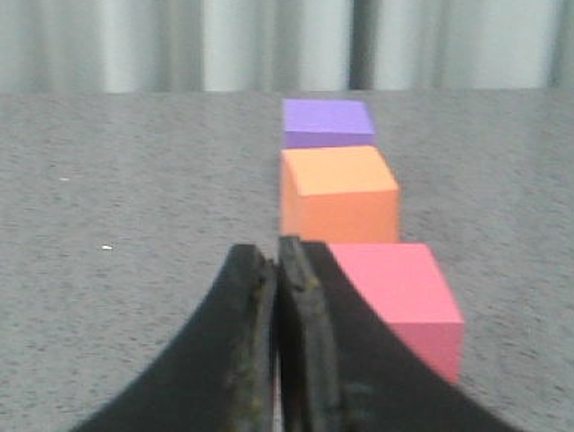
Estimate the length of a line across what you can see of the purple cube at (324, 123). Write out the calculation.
Physical size ≈ 6.0 cm
Edges: (284, 123), (371, 123)
Size in pixels = 371 - 284 = 87 px
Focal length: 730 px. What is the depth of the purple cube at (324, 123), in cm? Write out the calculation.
Depth = focal length · physical size / size in pixels = 730 · 6.0 / 87 = 50.3 cm
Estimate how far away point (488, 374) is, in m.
0.370
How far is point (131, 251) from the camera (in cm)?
46.2
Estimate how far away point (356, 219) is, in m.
0.419
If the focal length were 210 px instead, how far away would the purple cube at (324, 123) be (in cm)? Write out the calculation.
Depth = focal length · physical size / size in pixels = 210 · 6.0 / 87 = 14.5 cm
